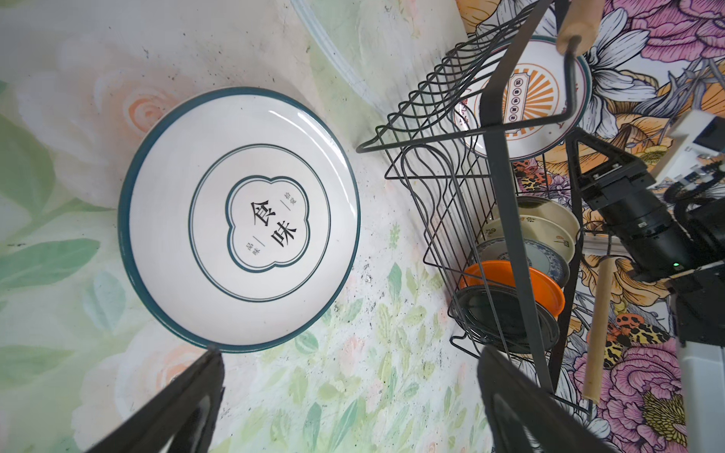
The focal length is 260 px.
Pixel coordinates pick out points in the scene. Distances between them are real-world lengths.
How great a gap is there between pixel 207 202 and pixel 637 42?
62.6 cm

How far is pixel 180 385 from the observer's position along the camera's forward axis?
7.3 cm

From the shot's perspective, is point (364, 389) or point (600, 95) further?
point (600, 95)

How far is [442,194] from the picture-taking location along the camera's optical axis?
444 mm

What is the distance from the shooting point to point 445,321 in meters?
0.479

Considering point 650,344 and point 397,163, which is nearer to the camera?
point 397,163

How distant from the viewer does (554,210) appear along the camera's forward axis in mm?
482

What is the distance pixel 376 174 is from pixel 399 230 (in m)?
0.086

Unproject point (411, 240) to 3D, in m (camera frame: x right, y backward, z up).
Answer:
(0.072, -0.389, -0.018)

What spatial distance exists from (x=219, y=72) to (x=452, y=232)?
414 mm

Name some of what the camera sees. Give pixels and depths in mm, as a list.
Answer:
- teal-rimmed plate (238, 217): 186 mm

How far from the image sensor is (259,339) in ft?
0.629

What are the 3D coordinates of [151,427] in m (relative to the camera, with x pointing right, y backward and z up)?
(-0.050, -0.061, -0.044)

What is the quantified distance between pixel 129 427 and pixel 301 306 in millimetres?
163

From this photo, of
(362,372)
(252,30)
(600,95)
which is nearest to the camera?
(252,30)

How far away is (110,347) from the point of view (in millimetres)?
162

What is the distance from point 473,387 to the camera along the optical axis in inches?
23.18

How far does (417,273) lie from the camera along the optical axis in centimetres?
40.5
